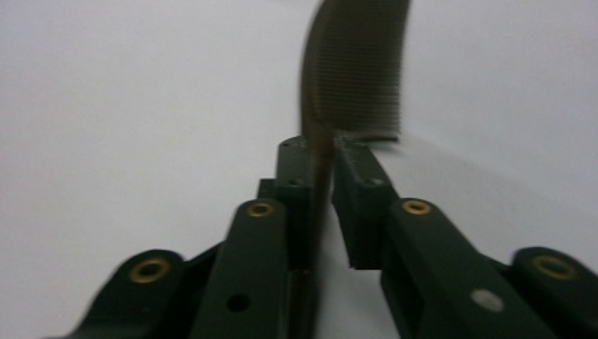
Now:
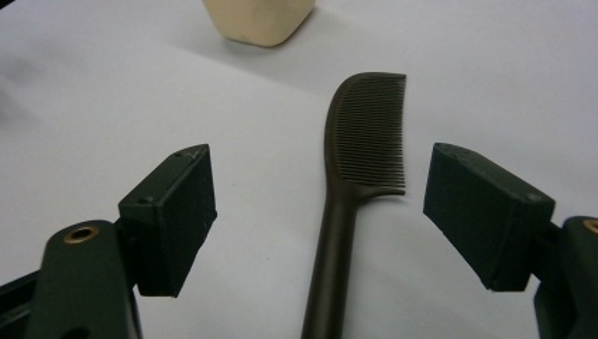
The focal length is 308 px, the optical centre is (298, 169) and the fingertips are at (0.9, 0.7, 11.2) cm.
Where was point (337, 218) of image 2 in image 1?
[312, 171]
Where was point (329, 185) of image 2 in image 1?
[304, 131]
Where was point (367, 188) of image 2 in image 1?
[350, 133]
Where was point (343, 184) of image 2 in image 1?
[320, 129]
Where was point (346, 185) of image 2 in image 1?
[323, 131]
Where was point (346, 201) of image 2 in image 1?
[322, 151]
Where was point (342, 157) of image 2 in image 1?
[322, 91]
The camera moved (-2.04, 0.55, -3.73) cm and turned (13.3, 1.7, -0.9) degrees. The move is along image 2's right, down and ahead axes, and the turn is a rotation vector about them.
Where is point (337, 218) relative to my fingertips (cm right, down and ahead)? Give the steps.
Same point in image 1: (312, 171)
Lens distortion: small
Corrected for the turn = (312, 171) rotated by (-13.3, -1.7, 0.9) degrees = (302, 244)
Parallax in x = 302 - 337 = -35 px
Pixels from centre = 302 - 298 = 4 px
Depth = (focal length * move right - pixels from centre * move ahead) / parallax = (308 * (-2.04) - 4 * (-3.73)) / (-35) = (-628.32 - (-14.92)) / (-35) = -613.4 / (-35) = 17.5 cm
Right of the camera = (x - centre x) * depth / focal length = (337 - 298) * 17.5 / 308 = 2.2 cm
Down from the camera = (y - centre y) * depth / focal length = (218 - 169) * 17.5 / 308 = 2.8 cm
Offset = (right, down, depth) - fingertips = (2.2, 2.8, 17.5) - (0.9, 0.7, 11.2) = (1.3, 2.1, 6.3) cm
Would the fingertips close on that exact spot? no
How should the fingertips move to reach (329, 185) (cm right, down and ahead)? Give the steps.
Same point in image 1: (304, 131)
Lens distortion: small
Corrected for the turn = (304, 131) rotated by (-13.3, -1.7, 0.9) degrees = (295, 203)
Parallax in x = 295 - 329 = -34 px
Pixels from centre = 295 - 298 = -3 px
Depth = (focal length * move right - pixels from centre * move ahead) / parallax = (308 * (-2.04) - (-3) * (-3.73)) / (-34) = (-628.32 - 11.19) / (-34) = -639.51 / (-34) = 18.8 cm
Right of the camera = (x - centre x) * depth / focal length = (329 - 298) * 18.8 / 308 = 1.9 cm
Down from the camera = (y - centre y) * depth / focal length = (185 - 169) * 18.8 / 308 = 1.0 cm
Offset = (right, down, depth) - fingertips = (1.9, 1.0, 18.8) - (0.9, 0.7, 11.2) = (1.0, 0.3, 7.6) cm
Would the fingertips close on that exact spot? no
